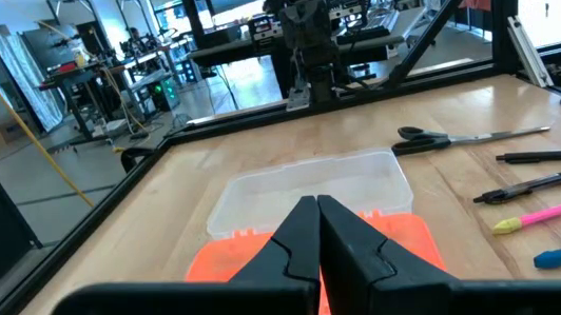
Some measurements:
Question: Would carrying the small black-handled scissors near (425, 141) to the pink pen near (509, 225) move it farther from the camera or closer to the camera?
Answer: Closer

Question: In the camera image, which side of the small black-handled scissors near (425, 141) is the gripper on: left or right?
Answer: Left

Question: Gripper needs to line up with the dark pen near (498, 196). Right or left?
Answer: Right

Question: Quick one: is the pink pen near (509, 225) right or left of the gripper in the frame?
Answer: Right

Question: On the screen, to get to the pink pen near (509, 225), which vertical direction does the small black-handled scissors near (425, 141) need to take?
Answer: Down

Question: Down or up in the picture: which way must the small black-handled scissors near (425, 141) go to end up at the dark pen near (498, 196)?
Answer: Down

